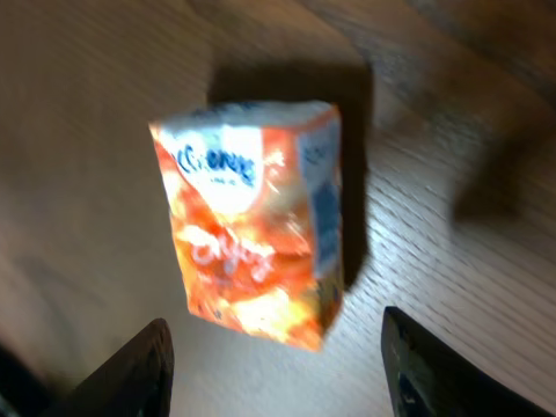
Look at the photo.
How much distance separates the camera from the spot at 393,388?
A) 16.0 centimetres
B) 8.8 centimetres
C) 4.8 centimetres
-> B
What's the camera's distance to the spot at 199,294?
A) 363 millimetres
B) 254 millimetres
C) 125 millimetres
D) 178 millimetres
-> C
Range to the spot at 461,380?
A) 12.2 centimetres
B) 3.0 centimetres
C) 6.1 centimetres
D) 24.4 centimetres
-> C
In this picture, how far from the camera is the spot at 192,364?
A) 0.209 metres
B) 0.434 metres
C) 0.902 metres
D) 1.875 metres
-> A
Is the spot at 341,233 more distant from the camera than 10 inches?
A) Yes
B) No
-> B
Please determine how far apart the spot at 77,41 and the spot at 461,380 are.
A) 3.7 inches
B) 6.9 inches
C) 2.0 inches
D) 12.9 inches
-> B
